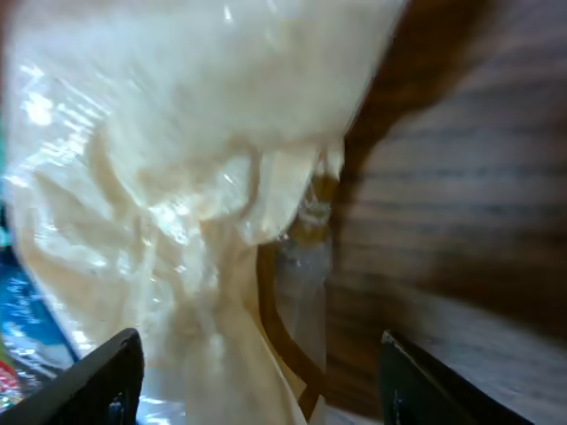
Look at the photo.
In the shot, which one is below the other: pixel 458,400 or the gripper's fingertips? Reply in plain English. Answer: Pixel 458,400 appears below the gripper's fingertips in the shot.
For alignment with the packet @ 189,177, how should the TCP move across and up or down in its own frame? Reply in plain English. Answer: 1.8 centimeters left and 3.6 centimeters up to line up with the packet @ 189,177.
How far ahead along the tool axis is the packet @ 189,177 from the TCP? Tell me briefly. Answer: About 2.6 centimeters.
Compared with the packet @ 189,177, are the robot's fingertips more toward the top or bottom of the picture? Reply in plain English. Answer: The robot's fingertips are closer to the bottom edge than the packet @ 189,177.
